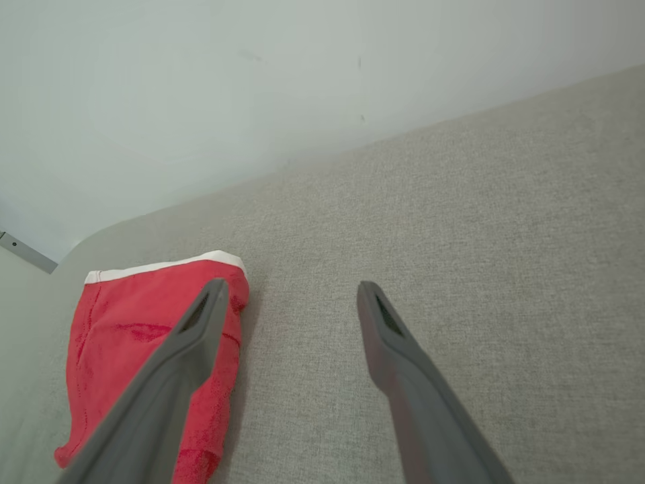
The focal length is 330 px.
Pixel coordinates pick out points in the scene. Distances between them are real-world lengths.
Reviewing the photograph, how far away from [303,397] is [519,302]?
0.136 m

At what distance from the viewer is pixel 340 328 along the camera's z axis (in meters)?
0.221

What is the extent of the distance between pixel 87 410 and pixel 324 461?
0.554 feet

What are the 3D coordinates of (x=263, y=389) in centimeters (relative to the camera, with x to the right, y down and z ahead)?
(-4.0, 9.9, 22.0)

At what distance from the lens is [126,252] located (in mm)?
456

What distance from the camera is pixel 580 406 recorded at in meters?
0.155

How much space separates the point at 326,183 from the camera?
0.330 m

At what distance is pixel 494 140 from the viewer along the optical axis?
0.894 feet

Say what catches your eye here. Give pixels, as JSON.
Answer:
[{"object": "garment", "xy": [148, 343]}]

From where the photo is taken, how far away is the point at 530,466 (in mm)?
149

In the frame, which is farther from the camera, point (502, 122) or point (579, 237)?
point (502, 122)

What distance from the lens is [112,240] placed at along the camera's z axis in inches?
20.46

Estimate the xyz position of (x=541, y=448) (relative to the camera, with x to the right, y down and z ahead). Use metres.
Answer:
(0.097, 0.092, 0.151)

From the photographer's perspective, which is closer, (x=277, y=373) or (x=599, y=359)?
(x=599, y=359)

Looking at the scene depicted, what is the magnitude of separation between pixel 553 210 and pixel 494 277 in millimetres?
59

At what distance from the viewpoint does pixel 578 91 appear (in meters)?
0.271

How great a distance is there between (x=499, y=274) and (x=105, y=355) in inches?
10.61

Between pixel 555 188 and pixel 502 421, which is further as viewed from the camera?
pixel 555 188
